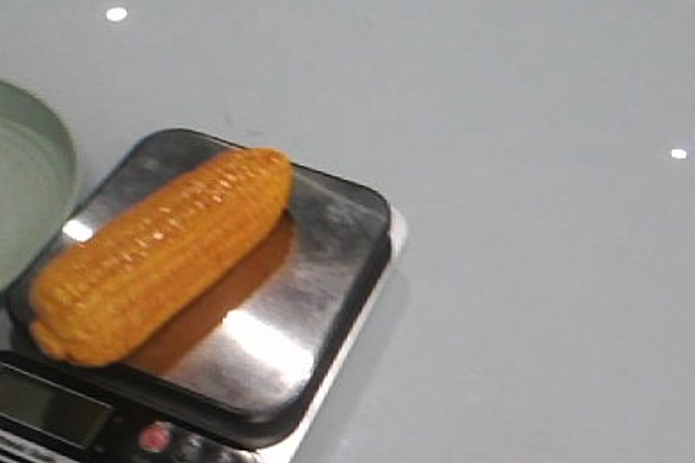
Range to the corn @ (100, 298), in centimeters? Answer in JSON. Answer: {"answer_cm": 33.1}
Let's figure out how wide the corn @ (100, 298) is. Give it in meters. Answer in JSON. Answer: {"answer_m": 0.044}
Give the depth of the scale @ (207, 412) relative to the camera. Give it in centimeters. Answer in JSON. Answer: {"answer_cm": 35.6}
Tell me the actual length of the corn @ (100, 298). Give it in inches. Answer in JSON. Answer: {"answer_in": 5.2}
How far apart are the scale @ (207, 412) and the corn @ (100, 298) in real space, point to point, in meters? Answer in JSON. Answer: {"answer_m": 0.063}
